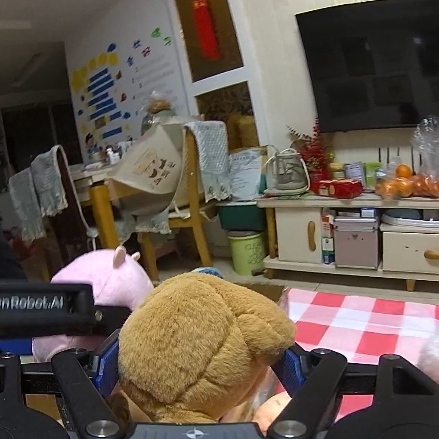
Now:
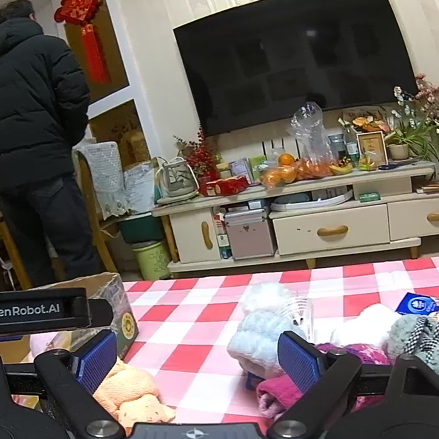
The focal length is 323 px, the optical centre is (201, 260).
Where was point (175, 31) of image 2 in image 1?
[297, 17]
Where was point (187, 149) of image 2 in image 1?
[300, 142]
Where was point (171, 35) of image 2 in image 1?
[292, 20]
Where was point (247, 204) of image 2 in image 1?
[360, 211]
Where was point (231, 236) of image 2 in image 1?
[337, 241]
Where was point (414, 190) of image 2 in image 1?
out of view
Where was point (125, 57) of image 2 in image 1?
[241, 37]
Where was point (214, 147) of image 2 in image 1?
[328, 144]
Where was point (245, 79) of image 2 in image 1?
[368, 78]
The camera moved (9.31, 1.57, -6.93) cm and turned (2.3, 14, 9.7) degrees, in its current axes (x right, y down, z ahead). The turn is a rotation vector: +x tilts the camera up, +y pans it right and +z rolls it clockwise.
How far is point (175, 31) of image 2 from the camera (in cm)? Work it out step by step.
Same point in image 1: (297, 17)
Lens distortion: too large to triangulate
Depth by eye: about 134.3 cm
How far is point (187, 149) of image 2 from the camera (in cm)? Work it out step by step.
Same point in image 1: (300, 142)
Lens distortion: too large to triangulate
Depth by eye: about 162.2 cm
